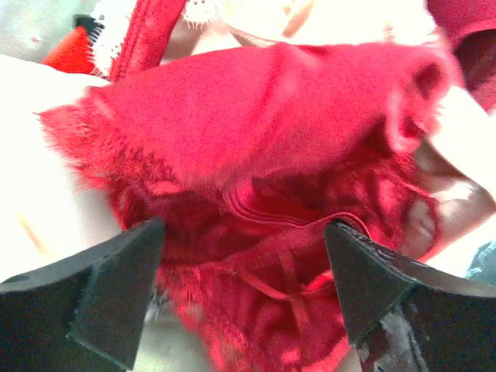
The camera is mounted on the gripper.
### distance from fingertips to the red bra at (256,140), in cm?
5.9 centimetres.

